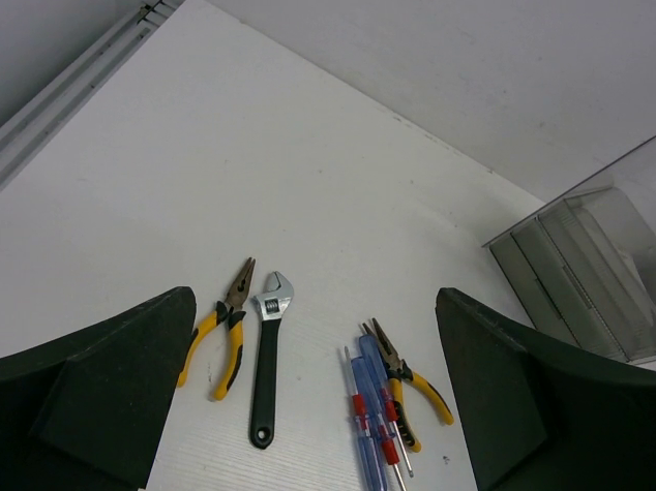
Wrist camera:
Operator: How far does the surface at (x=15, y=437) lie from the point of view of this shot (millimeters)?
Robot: The camera is 65 mm from the surface at (x=15, y=437).
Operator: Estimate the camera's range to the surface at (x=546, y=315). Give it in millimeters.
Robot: About 629 mm from the camera.
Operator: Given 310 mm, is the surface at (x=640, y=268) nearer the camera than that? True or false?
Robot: false
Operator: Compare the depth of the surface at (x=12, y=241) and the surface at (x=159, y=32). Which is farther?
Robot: That's the surface at (x=159, y=32).
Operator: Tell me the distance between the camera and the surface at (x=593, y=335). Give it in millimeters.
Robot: Approximately 574 mm.
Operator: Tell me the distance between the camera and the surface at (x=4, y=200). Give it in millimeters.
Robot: I'd estimate 392 mm.
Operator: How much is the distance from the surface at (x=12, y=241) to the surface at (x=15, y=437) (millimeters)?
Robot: It's about 399 mm.
